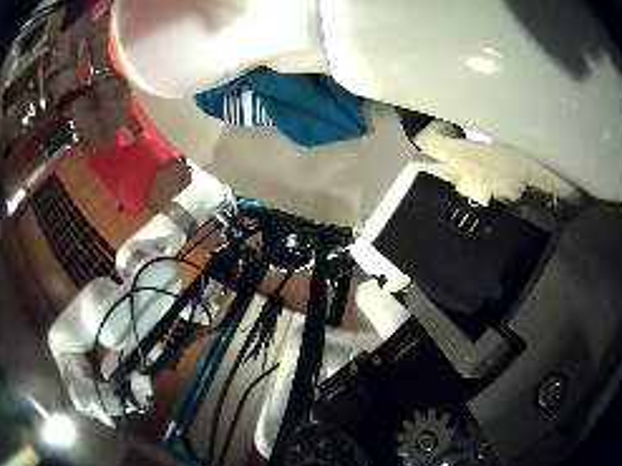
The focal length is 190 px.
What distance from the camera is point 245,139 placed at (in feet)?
0.89

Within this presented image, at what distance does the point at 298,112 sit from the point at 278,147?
85 mm

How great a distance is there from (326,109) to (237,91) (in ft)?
0.39

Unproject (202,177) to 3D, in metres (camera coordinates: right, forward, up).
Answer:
(-0.282, 0.446, 0.139)

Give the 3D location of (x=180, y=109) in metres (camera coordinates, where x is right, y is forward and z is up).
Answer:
(-0.238, 0.258, 0.214)

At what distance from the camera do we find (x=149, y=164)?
2.714 ft

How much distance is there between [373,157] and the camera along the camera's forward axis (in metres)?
0.23

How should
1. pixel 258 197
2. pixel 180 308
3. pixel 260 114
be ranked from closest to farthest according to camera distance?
pixel 260 114 < pixel 180 308 < pixel 258 197

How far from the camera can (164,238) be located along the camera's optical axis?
0.34 meters

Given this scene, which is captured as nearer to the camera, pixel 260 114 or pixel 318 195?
pixel 260 114

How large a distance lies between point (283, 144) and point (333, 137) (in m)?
0.09

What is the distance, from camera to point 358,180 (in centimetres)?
26.5

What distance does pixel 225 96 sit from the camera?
191 millimetres

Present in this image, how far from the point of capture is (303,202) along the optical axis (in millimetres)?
330

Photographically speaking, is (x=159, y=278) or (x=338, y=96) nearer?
(x=338, y=96)

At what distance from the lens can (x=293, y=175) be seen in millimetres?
294

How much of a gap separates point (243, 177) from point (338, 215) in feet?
0.61

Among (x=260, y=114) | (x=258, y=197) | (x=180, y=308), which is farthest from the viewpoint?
(x=258, y=197)

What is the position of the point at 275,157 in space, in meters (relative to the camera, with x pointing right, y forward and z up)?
(-0.055, 0.279, 0.115)

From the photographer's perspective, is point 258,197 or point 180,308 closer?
point 180,308

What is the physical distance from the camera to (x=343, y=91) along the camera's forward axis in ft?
0.52

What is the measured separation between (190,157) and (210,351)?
0.59 meters
